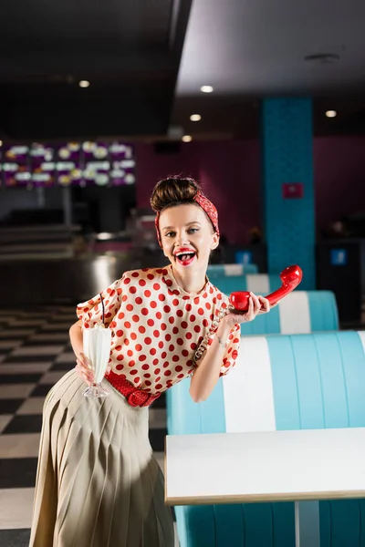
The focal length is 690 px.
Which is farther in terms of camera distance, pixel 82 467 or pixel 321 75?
pixel 321 75

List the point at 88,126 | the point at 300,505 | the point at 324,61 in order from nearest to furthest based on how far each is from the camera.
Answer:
the point at 300,505, the point at 324,61, the point at 88,126

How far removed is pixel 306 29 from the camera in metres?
4.62

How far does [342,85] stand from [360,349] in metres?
5.13

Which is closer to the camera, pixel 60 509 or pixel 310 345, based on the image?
pixel 60 509

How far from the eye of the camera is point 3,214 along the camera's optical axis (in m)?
11.1

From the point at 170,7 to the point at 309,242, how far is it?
123 inches

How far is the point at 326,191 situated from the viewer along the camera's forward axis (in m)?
12.1

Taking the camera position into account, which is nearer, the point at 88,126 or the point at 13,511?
the point at 13,511

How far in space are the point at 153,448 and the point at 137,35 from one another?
4.55 meters

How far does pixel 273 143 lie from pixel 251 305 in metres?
6.49

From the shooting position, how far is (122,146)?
1195 centimetres

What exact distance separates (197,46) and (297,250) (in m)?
3.37

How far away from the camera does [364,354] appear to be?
2.30 meters

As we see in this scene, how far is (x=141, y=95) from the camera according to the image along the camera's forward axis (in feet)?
32.6

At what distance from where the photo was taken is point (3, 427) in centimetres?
406

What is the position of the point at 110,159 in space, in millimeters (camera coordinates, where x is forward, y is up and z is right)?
(11906, 1976, -1236)

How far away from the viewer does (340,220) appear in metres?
11.3

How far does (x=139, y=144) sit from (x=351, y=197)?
12.6 feet

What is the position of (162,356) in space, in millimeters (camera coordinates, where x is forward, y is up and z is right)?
(1554, -188, -44)

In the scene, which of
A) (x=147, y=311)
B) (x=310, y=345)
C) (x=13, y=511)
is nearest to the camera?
(x=147, y=311)

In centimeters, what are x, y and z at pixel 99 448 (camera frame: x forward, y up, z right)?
(157, -40, -19)

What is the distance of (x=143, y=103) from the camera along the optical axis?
10.2m
